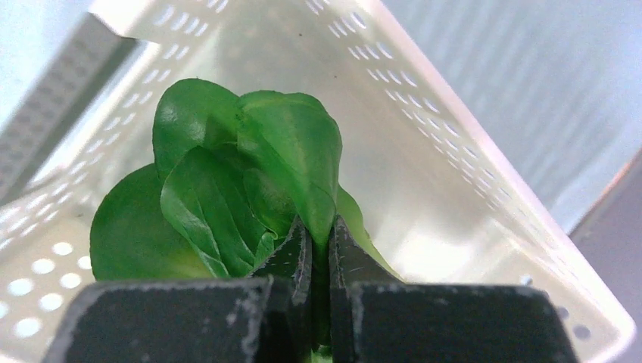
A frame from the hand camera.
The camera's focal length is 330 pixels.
<question>How far is the point at x=398, y=121 from me, looking through this camera? (in cm)</question>
<answer>20.7 cm.</answer>
<question>I want to know how far the point at x=207, y=270 is from the camera. (in cm)</question>
<answer>14.1 cm.</answer>
<question>Out of the point at x=279, y=342 and the green leafy food near x=250, y=181, which one is the farther away?</question>
<answer>The green leafy food near x=250, y=181.</answer>
<question>Who's closer to the camera, the point at x=353, y=263 or the point at x=132, y=180?</question>
<answer>The point at x=353, y=263.</answer>
<question>Estimate depth: the point at x=239, y=159. (in cm)</question>
<answer>13.8 cm.</answer>
<question>What is the distance between the camera and the point at x=376, y=120? (in cm)</question>
<answer>20.5 cm.</answer>
